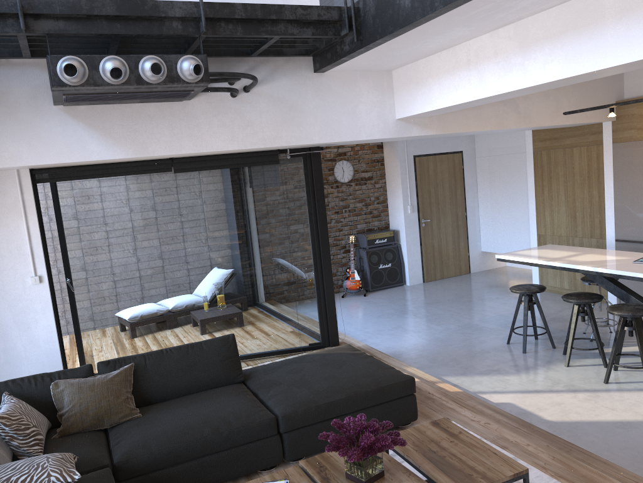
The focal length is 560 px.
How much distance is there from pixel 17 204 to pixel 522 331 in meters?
5.19

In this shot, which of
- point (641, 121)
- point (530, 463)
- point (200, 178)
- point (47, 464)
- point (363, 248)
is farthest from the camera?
point (363, 248)

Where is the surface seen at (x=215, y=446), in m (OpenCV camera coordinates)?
(-0.62, 1.15, 3.26)

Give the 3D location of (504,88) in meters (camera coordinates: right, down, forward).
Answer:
(1.31, -1.15, 3.98)

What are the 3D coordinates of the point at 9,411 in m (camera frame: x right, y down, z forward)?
(-1.73, 0.89, 3.08)

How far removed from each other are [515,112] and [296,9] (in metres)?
2.93

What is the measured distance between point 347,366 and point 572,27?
8.73 feet

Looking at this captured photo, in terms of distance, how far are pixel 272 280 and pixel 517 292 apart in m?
2.48

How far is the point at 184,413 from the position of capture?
3.50 meters

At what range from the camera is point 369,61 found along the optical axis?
4654 millimetres

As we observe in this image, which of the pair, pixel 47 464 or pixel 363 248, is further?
pixel 363 248

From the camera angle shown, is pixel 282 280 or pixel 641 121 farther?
pixel 641 121

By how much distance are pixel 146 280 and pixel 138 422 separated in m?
2.25

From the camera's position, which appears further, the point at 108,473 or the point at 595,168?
the point at 595,168

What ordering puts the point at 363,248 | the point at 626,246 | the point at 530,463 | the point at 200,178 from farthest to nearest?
the point at 363,248, the point at 626,246, the point at 200,178, the point at 530,463

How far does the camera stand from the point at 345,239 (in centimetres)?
922

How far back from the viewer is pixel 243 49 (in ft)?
15.0

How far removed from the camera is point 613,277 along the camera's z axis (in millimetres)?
4851

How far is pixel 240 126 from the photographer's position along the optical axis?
4.67 m

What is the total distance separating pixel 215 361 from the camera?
155 inches

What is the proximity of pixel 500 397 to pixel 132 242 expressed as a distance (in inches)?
144

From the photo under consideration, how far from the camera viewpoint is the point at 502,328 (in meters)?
6.47

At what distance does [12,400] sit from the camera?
3.28 metres
